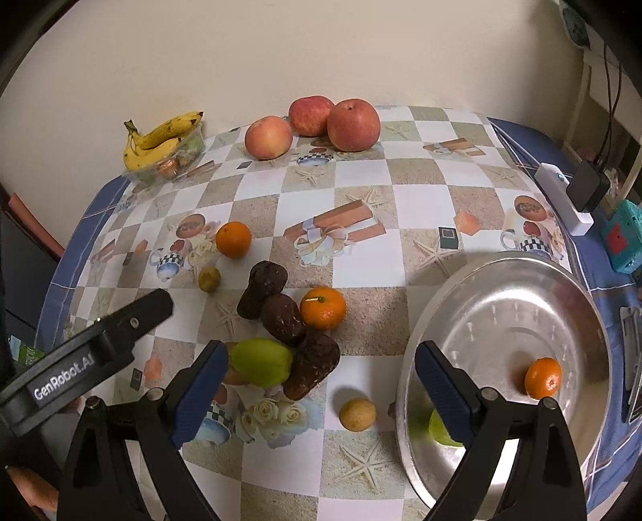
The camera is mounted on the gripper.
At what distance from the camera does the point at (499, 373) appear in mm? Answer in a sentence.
The camera sees the point at (499, 373) at a depth of 154 mm.
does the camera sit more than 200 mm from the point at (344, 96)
yes
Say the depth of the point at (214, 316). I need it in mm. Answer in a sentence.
The camera is separated from the point at (214, 316) by 230 mm.
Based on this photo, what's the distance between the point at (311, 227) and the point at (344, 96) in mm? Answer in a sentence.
The 3D distance between the point at (311, 227) and the point at (344, 96) comes to 313 mm.
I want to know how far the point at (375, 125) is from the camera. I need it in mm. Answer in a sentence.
Measured from the camera, the point at (375, 125) is 279 mm away.
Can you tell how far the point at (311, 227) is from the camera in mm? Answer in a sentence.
Seen from the camera, the point at (311, 227) lies at a depth of 257 mm.
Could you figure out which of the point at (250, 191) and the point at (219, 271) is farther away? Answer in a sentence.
Of the two, the point at (250, 191) and the point at (219, 271), the farther is the point at (250, 191).
